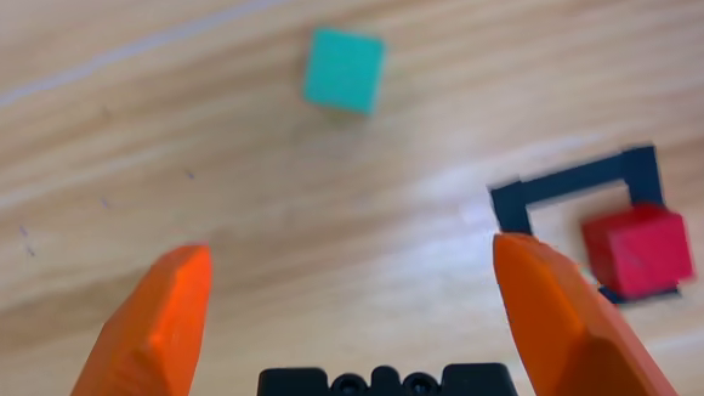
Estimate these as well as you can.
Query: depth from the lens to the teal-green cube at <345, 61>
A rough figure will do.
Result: Depth: 10 in.
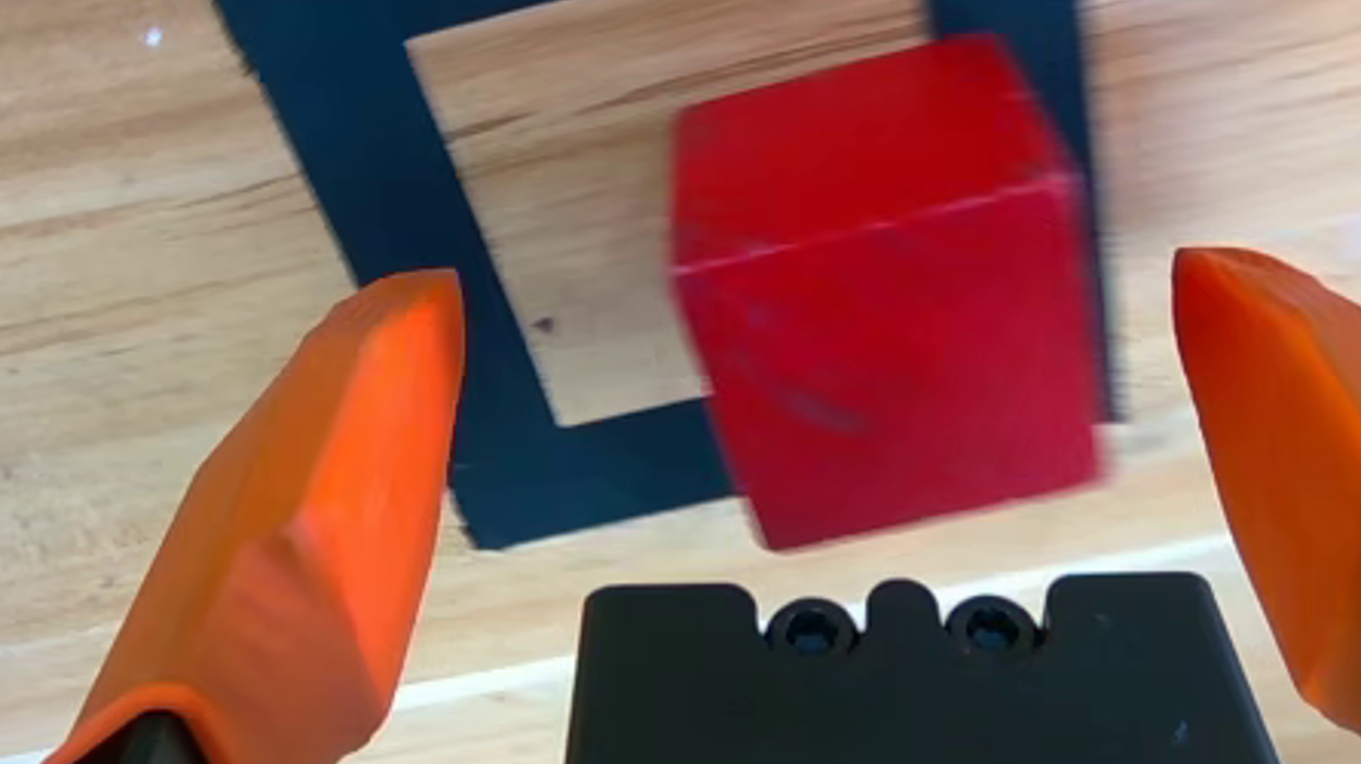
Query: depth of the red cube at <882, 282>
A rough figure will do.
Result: Depth: 5 in.
